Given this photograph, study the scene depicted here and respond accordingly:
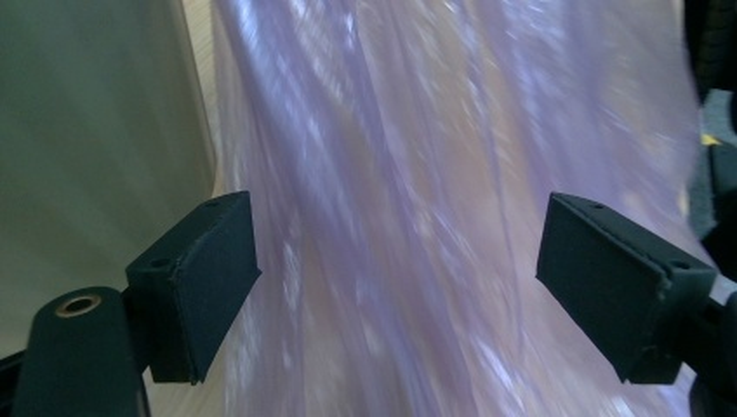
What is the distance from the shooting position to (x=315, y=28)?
9.95 inches

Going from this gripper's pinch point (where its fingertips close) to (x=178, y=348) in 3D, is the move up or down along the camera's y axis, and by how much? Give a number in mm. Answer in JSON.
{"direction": "down", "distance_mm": 18}

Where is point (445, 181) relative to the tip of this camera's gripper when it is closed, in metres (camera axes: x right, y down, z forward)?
(0.039, -0.025, 0.125)

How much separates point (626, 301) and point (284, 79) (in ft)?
0.733

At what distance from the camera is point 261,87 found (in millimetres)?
240

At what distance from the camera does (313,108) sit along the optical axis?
237 millimetres

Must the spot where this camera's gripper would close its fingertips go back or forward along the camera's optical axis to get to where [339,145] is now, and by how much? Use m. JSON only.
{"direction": "forward", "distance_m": 0.119}

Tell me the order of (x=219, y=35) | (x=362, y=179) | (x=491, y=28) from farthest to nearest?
(x=491, y=28) > (x=219, y=35) > (x=362, y=179)

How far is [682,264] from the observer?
63 millimetres

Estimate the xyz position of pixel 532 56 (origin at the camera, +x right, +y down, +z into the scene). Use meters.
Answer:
(0.121, -0.112, 0.277)

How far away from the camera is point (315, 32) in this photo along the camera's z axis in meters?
0.252

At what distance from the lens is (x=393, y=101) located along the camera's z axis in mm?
252

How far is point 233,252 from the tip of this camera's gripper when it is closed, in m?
0.049

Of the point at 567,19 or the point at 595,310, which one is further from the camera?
the point at 567,19

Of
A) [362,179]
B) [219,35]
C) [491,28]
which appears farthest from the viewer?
[491,28]

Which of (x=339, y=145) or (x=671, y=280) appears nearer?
(x=671, y=280)

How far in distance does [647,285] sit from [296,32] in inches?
9.70

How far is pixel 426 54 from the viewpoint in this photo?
0.873 feet

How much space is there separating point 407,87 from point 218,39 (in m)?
0.131

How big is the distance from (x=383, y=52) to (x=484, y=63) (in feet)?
0.240

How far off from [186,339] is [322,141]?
0.178 metres

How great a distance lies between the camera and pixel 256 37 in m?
0.244

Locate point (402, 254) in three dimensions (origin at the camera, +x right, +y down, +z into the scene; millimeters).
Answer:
(19, 26, 218)

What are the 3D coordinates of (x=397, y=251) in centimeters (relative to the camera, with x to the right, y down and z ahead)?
(1.6, 2.4, 21.9)

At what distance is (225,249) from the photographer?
0.082 metres

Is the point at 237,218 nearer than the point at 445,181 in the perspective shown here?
Yes
